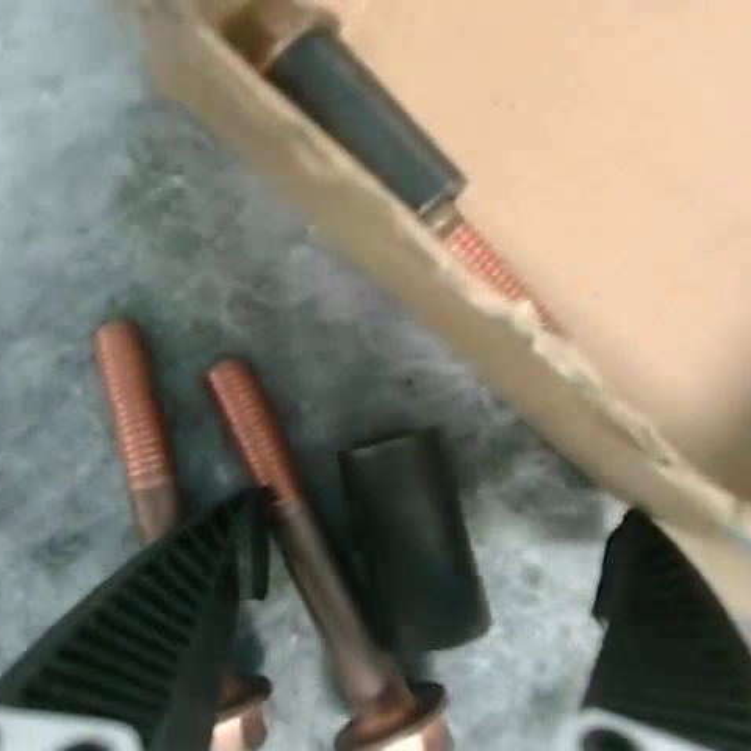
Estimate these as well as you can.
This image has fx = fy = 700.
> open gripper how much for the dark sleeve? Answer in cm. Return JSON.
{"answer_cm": 2.0}
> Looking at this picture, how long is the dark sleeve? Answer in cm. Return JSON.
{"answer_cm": 3.6}
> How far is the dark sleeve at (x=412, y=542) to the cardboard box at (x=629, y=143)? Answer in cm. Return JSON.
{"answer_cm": 8.6}
